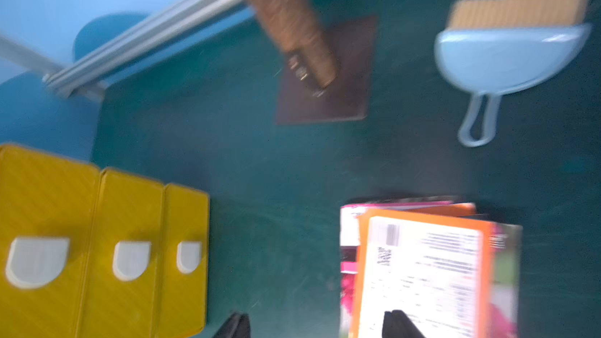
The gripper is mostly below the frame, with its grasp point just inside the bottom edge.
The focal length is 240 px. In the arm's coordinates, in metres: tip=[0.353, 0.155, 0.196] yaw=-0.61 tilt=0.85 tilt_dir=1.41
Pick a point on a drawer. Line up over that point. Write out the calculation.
Drawer: pixel (34, 260)
Spot straight below the gripper: (387, 297)
Offset right in the image ≈ -0.243 m
Offset up in the image ≈ 0.027 m
Image right, in the arm's axes = (cos(yaw), sin(yaw)) = (cos(-0.61), sin(-0.61)) = (0.820, -0.573)
Image up, in the arm's axes = (-sin(yaw), cos(yaw)) = (0.573, 0.820)
Move = offset right × image right + offset up × image up = -0.243 × (0.820, -0.573) + 0.027 × (0.573, 0.820) = (-0.184, 0.161) m
New position = tip + move = (0.353, 0.155) + (-0.184, 0.161) = (0.169, 0.316) m
Length of the move = √((-0.184)² + 0.161²) = 0.244 m
Lined up already (within 0.02 m)? 0.244 ≥ 0.02, so no
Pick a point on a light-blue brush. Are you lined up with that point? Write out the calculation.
Light-blue brush: pixel (506, 57)
Spot straight below the gripper: (387, 297)
Offset right in the image ≈ 0.131 m
Offset up in the image ≈ 0.217 m
Image right, in the arm's axes = (cos(yaw), sin(yaw)) = (cos(-0.61), sin(-0.61)) = (0.820, -0.573)
Image up, in the arm's axes = (-sin(yaw), cos(yaw)) = (0.573, 0.820)
Move = offset right × image right + offset up × image up = 0.131 × (0.820, -0.573) + 0.217 × (0.573, 0.820) = (0.232, 0.103) m
New position = tip + move = (0.353, 0.155) + (0.232, 0.103) = (0.585, 0.258) m
Length of the move = √(0.232² + 0.103²) = 0.254 m
Lined up (within 0.02 m)? 0.254 ≥ 0.02, so no
